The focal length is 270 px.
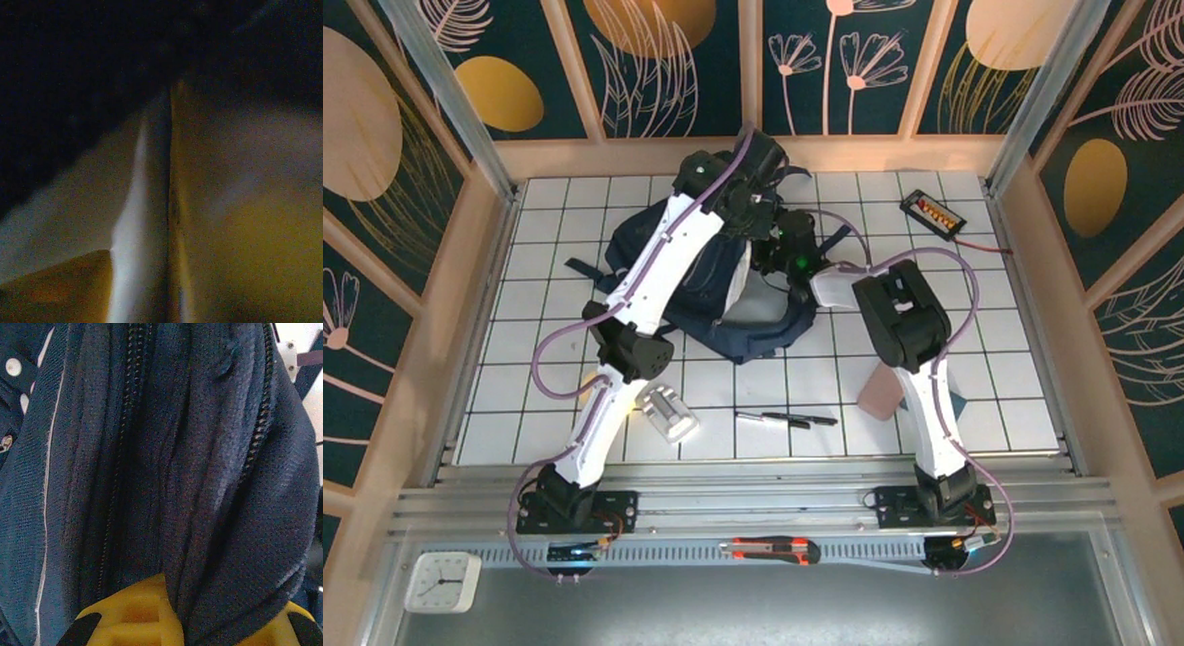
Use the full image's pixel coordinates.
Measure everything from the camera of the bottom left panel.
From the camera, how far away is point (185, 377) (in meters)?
0.074

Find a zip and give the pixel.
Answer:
(121, 443)

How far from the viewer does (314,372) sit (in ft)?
0.995

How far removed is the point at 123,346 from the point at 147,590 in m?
0.069

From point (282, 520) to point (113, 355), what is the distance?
6.4 cm

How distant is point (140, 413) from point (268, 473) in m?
0.044

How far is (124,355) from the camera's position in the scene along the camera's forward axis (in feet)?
0.253

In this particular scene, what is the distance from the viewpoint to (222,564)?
0.204ft

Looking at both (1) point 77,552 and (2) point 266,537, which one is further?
(1) point 77,552

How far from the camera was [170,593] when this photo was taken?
7.0cm

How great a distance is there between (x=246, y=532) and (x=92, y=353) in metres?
0.066

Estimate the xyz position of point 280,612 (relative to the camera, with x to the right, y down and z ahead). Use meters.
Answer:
(0.028, 0.030, 0.060)

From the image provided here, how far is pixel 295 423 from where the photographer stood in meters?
0.063

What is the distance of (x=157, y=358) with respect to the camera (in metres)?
0.079

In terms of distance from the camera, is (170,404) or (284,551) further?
(170,404)

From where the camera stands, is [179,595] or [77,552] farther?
[77,552]

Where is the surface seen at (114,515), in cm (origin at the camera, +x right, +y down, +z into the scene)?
(-1.6, 1.0, 9.1)

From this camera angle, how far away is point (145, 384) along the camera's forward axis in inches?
3.20
